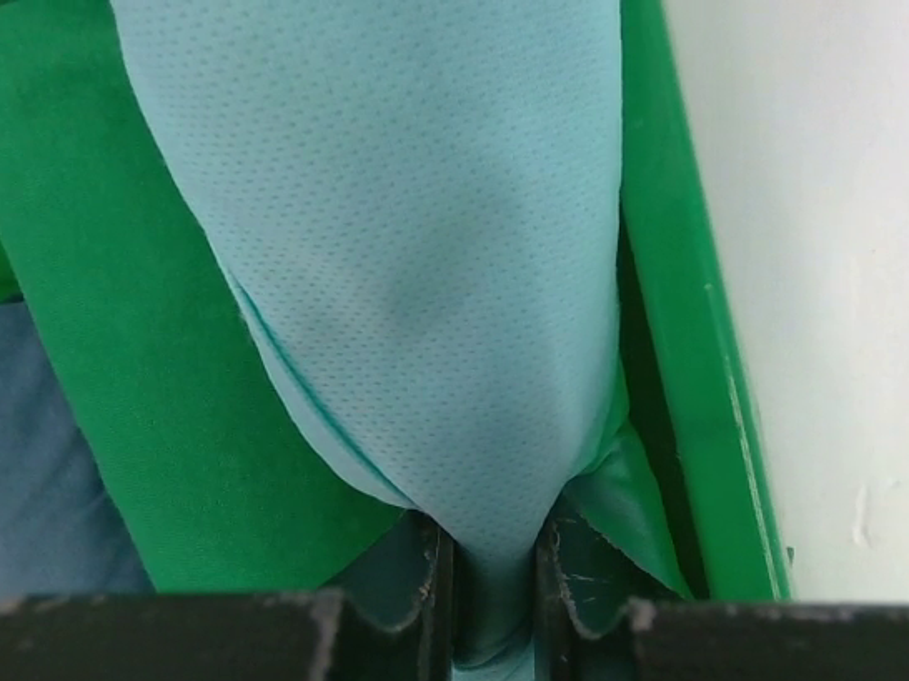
**Figure out the distance from the fingertips to the blue cloth @ (29,450). Roughly is fine.**
Around 137 millimeters to the blue cloth @ (29,450).

**How far does the t-shirt @ (420,250) sit from the gripper fingertips? Roughly is fine.**
Distance is 72 millimeters.

